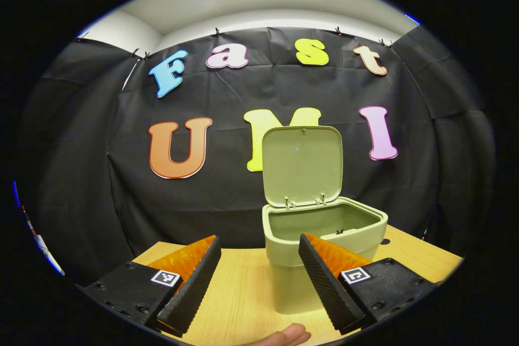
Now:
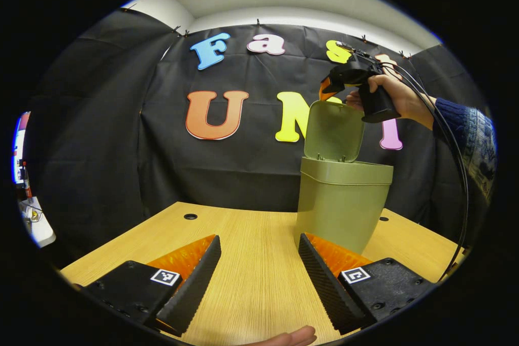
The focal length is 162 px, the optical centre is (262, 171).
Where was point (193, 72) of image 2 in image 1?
[154, 101]
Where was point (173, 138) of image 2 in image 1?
[142, 179]
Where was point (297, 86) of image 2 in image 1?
[266, 101]
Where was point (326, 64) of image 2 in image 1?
[297, 69]
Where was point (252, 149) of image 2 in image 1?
[222, 184]
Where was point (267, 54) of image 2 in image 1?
[228, 68]
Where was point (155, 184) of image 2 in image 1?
[135, 225]
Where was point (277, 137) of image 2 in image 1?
[249, 168]
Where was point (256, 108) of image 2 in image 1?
[222, 135]
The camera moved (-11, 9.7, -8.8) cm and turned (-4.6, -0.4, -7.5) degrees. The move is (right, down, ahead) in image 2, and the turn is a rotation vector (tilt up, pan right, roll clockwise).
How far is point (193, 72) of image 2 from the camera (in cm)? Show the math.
Match in image 1: (154, 101)
Lens distortion: too large to triangulate
Depth ≈ 66.3 cm
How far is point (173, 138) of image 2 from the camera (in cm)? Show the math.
Match in image 1: (142, 179)
Lens distortion: too large to triangulate
Depth ≈ 66.4 cm
